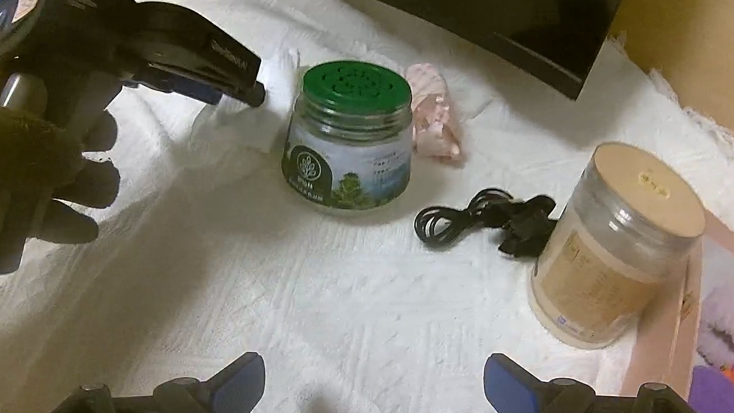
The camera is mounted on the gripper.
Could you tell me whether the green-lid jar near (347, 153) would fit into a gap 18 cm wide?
Yes
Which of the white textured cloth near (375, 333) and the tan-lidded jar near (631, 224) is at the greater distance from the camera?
I'd go with the white textured cloth.
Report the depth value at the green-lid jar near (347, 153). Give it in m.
That's 0.222 m.
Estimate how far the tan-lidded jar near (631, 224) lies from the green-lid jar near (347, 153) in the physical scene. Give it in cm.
Just about 15.0 cm.
